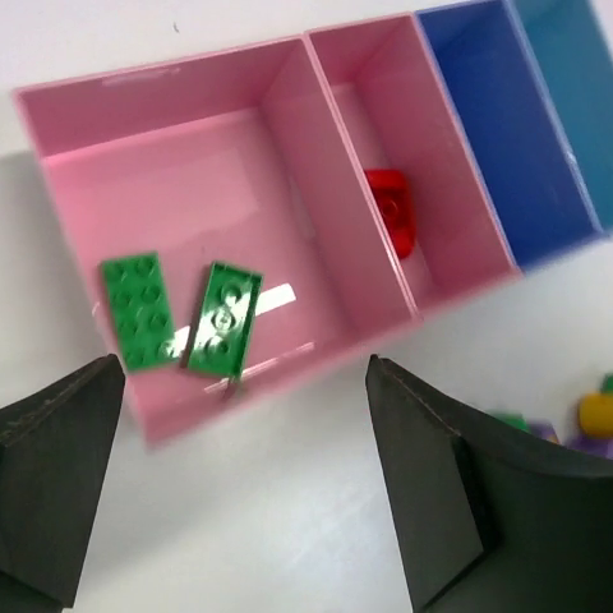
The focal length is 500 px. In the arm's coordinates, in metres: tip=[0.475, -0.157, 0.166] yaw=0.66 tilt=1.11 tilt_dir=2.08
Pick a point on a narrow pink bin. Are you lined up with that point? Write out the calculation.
Narrow pink bin: pixel (363, 115)
Where the gripper would land if lowered vertically: (183, 394)
Gap right in the image ≈ 0.119 m
Gap up in the image ≈ 0.190 m
Image right, in the arm's axes = (cos(yaw), sin(yaw)) = (cos(0.66), sin(0.66)) = (0.790, 0.613)
Image up, in the arm's axes = (-sin(yaw), cos(yaw)) = (-0.613, 0.790)
Move = gap right × image right + gap up × image up = 0.119 × (0.790, 0.613) + 0.190 × (-0.613, 0.790) = (-0.022, 0.223) m
Goal = tip + move = (0.475, -0.157) + (-0.022, 0.223) = (0.453, 0.066) m
Length of the move = √((-0.022)² + 0.223²) = 0.224 m
Lined up (within 0.02 m)? 0.224 ≥ 0.02, so no
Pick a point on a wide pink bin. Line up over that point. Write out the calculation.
Wide pink bin: pixel (171, 166)
Where the gripper would land if lowered vertically: (183, 394)
Gap right in the image ≈ -0.011 m
Gap up in the image ≈ 0.135 m
Image right, in the arm's axes = (cos(yaw), sin(yaw)) = (cos(0.66), sin(0.66)) = (0.790, 0.613)
Image up, in the arm's axes = (-sin(yaw), cos(yaw)) = (-0.613, 0.790)
Move = gap right × image right + gap up × image up = -0.011 × (0.790, 0.613) + 0.135 × (-0.613, 0.790) = (-0.091, 0.100) m
Goal = tip + move = (0.475, -0.157) + (-0.091, 0.100) = (0.384, -0.057) m
Length of the move = √((-0.091)² + 0.100²) = 0.135 m
Already lined up (within 0.02 m)? 0.135 ≥ 0.02, so no
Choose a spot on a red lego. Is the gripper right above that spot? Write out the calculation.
Red lego: pixel (393, 211)
Where the gripper would land if lowered vertically: (183, 394)
Gap right in the image ≈ 0.130 m
Gap up in the image ≈ 0.115 m
Image right, in the arm's axes = (cos(yaw), sin(yaw)) = (cos(0.66), sin(0.66)) = (0.790, 0.613)
Image up, in the arm's axes = (-sin(yaw), cos(yaw)) = (-0.613, 0.790)
Move = gap right × image right + gap up × image up = 0.130 × (0.790, 0.613) + 0.115 × (-0.613, 0.790) = (0.032, 0.171) m
Goal = tip + move = (0.475, -0.157) + (0.032, 0.171) = (0.507, 0.014) m
Length of the move = √(0.032² + 0.171²) = 0.174 m
Lined up (within 0.02 m)? 0.174 ≥ 0.02, so no
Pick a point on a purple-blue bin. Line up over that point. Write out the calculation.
Purple-blue bin: pixel (491, 128)
Where the gripper would land if lowered vertically: (183, 394)
Gap right in the image ≈ 0.208 m
Gap up in the image ≈ 0.183 m
Image right, in the arm's axes = (cos(yaw), sin(yaw)) = (cos(0.66), sin(0.66)) = (0.790, 0.613)
Image up, in the arm's axes = (-sin(yaw), cos(yaw)) = (-0.613, 0.790)
Move = gap right × image right + gap up × image up = 0.208 × (0.790, 0.613) + 0.183 × (-0.613, 0.790) = (0.052, 0.272) m
Goal = tip + move = (0.475, -0.157) + (0.052, 0.272) = (0.527, 0.115) m
Length of the move = √(0.052² + 0.272²) = 0.277 m
Already lined up (within 0.02 m)? 0.277 ≥ 0.02, so no
